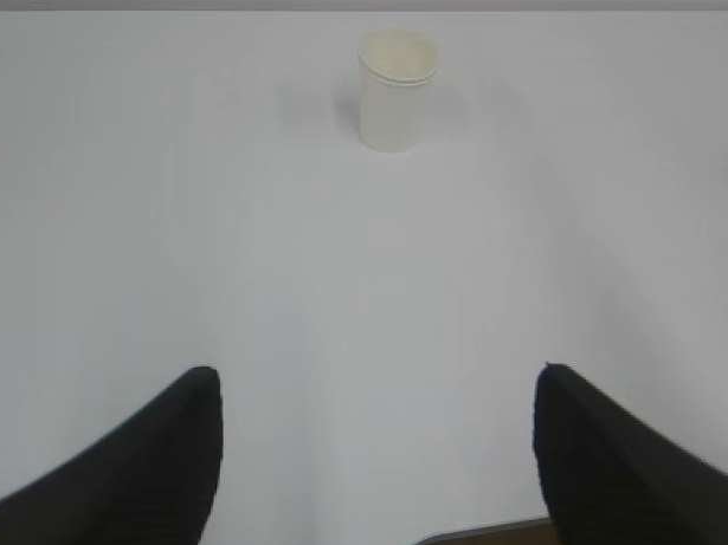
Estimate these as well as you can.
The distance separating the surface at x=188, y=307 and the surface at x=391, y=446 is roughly 17.1 centimeters.
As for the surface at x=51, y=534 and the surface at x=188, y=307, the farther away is the surface at x=188, y=307.
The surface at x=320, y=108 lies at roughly 56.3 centimeters from the camera.
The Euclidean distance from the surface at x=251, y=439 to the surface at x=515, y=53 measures 50.6 centimeters.
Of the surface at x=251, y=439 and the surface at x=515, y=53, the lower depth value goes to the surface at x=251, y=439.
